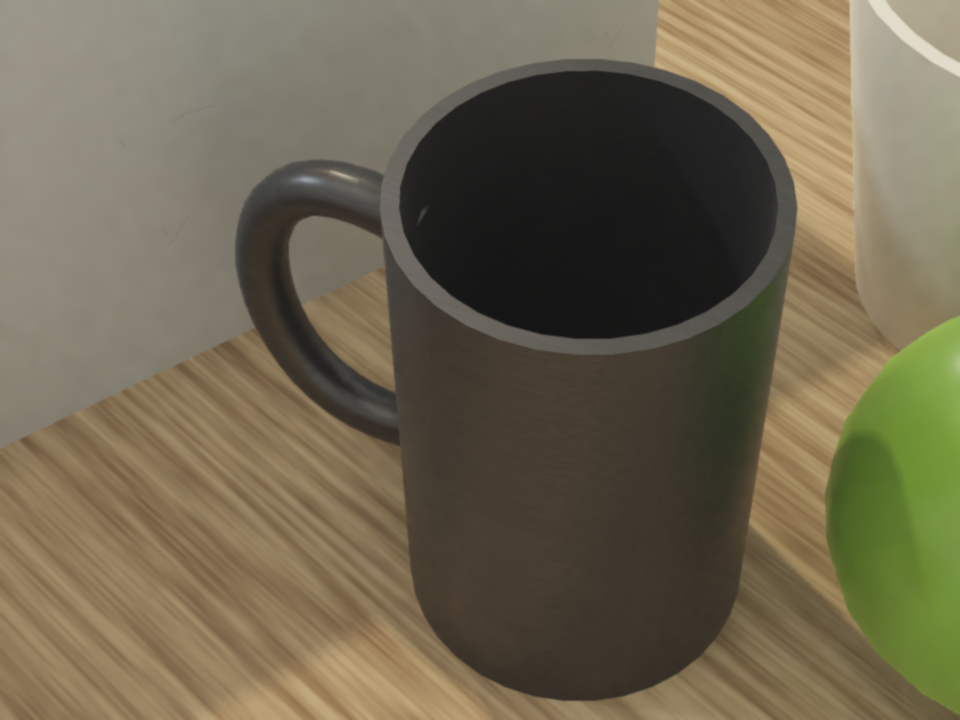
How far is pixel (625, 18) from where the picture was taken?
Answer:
It's roughly 16.2in from the lens.
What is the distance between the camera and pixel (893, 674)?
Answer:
13.8in from the camera.
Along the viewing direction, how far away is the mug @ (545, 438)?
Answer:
The depth is 11.3in.
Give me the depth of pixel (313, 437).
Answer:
The camera is 15.3in from pixel (313, 437).
